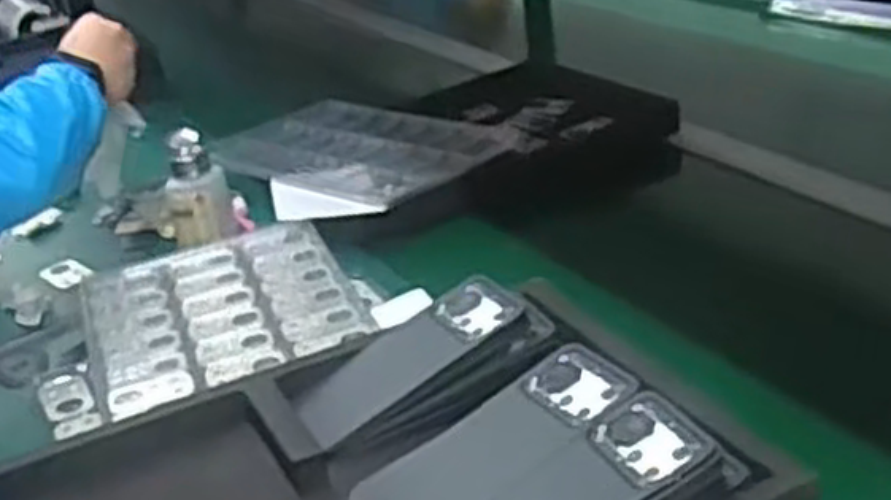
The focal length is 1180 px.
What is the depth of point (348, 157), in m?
1.33
